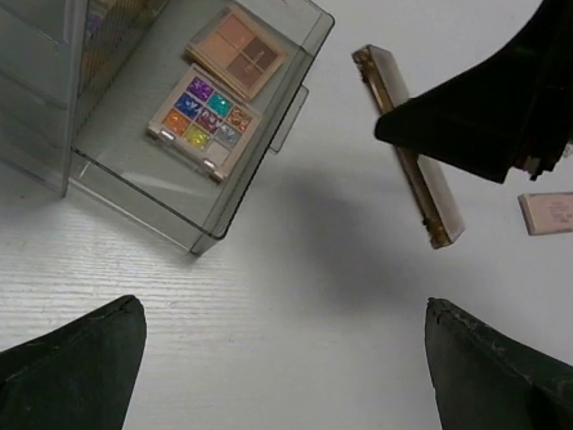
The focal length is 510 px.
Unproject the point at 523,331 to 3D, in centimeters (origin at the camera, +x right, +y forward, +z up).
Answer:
(24.1, 49.8, -11.8)

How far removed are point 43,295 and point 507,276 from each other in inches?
16.97

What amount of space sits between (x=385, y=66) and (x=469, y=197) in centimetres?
25.8

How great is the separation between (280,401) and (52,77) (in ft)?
0.861

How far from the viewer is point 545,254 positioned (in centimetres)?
55.1

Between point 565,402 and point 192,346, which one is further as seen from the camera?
point 192,346

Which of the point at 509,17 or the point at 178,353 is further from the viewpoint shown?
the point at 509,17

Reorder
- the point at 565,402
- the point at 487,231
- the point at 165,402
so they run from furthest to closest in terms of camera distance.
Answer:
the point at 487,231 → the point at 165,402 → the point at 565,402

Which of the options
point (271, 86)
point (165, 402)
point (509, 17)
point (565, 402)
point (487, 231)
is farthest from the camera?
point (509, 17)

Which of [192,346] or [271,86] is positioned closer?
[192,346]

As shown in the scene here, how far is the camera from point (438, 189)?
0.319 m

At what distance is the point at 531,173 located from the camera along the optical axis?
0.268 metres

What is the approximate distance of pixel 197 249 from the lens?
14.63 inches

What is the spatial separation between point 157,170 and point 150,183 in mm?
13

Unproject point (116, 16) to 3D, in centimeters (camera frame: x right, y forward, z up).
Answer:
(-8.5, 26.1, 9.9)

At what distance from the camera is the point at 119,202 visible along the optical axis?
35.9 cm

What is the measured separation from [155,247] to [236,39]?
19.9 centimetres

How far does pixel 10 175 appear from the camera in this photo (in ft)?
1.133

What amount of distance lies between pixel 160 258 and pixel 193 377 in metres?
0.089

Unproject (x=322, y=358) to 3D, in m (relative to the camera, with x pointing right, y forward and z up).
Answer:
(0.029, 0.397, -0.115)

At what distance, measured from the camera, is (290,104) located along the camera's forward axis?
0.459m

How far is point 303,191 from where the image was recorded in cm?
44.1

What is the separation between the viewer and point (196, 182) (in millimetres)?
401
